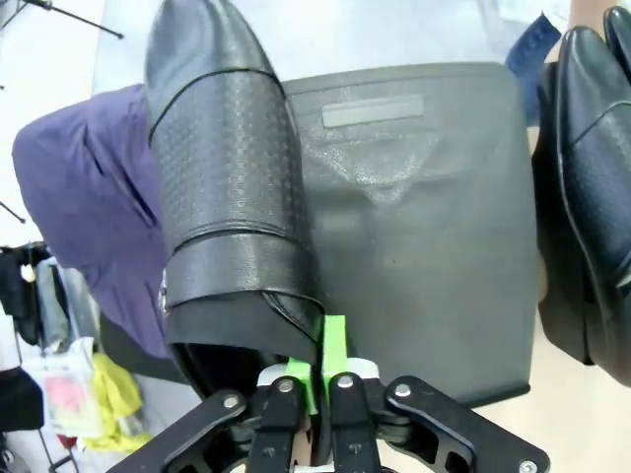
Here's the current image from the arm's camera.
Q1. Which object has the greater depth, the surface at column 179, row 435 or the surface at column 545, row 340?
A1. The surface at column 545, row 340

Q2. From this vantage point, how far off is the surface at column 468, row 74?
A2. Around 20.1cm

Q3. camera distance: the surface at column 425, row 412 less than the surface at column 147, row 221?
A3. Yes

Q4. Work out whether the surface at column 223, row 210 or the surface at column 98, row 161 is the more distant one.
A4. The surface at column 98, row 161

